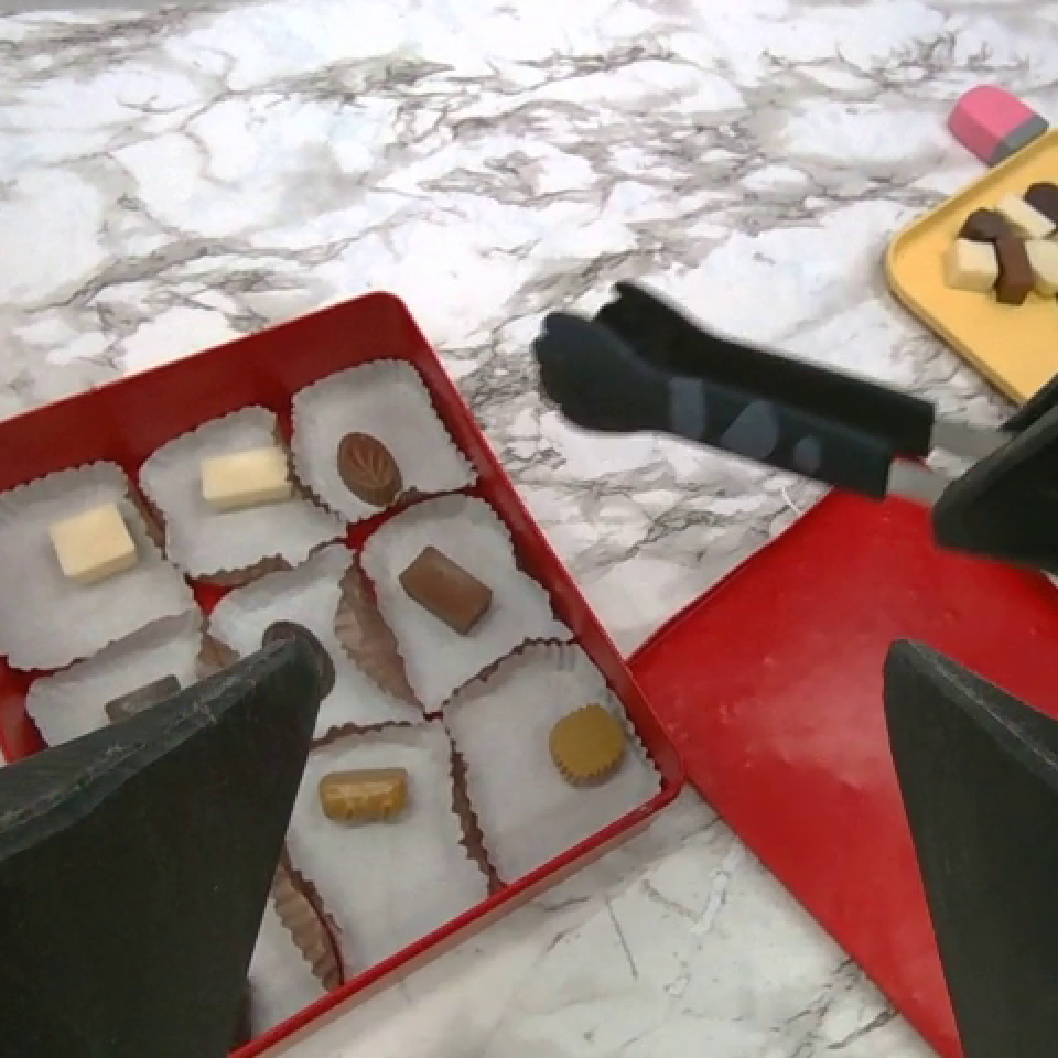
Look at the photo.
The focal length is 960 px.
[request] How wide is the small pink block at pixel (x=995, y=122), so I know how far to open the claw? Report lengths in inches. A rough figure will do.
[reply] 2in.
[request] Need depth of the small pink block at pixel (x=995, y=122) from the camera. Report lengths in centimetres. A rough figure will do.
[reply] 60cm.
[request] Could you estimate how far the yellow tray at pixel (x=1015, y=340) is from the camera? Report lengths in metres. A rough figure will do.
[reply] 0.54m.
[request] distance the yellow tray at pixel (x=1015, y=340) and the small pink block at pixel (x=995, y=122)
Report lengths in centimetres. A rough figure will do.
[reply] 16cm.
